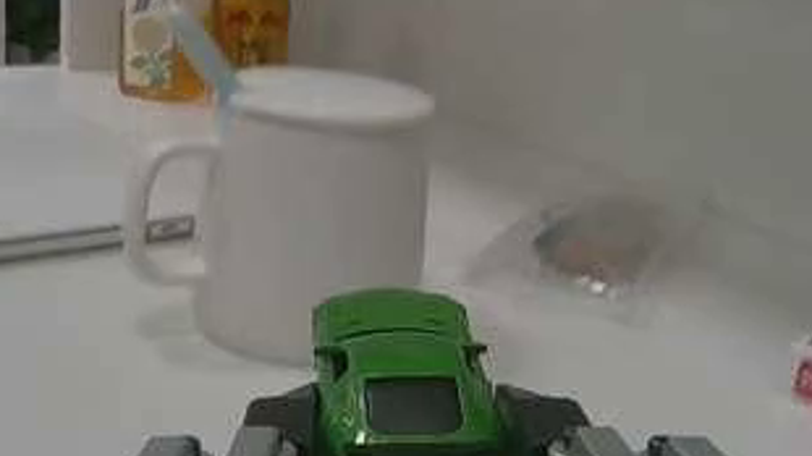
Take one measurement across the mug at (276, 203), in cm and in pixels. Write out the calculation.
Actual size ≈ 11.0 cm
Edge pixels: (140, 163), (421, 246)
Size in the image = sqrt((421 - 140)^2 + (246 - 163)^2) = 293 px
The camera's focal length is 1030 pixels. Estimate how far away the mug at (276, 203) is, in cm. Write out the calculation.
Distance = focal length * actual size / size in the image = 1030 * 11.0 / 293 = 38.7 cm
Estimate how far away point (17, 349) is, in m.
0.369
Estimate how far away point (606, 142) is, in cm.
69.5
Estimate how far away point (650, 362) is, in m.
0.413
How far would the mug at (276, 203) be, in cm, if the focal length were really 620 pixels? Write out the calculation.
Distance = focal length * actual size / size in the image = 620 * 11.0 / 293 = 23.3 cm
